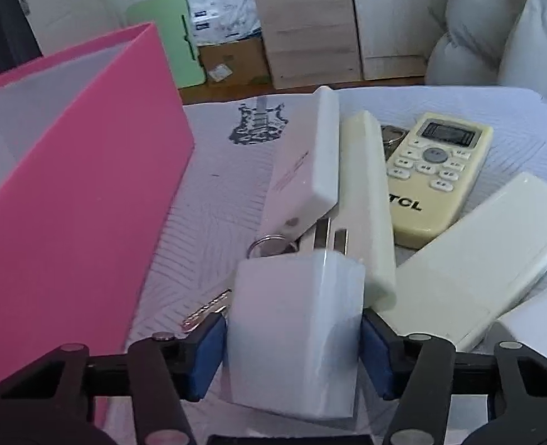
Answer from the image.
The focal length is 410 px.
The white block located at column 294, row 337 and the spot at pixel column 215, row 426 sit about 74mm from each other.
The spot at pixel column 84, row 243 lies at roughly 175mm from the camera.
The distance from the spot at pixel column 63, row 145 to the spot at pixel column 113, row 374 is 116mm.
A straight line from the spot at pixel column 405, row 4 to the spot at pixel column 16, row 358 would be 1919mm long.
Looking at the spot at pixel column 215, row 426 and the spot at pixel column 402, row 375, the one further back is the spot at pixel column 215, row 426.
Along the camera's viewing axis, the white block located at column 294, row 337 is 117mm out.
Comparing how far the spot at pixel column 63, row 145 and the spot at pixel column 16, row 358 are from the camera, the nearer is the spot at pixel column 16, row 358.
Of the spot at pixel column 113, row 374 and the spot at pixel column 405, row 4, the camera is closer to the spot at pixel column 113, row 374.
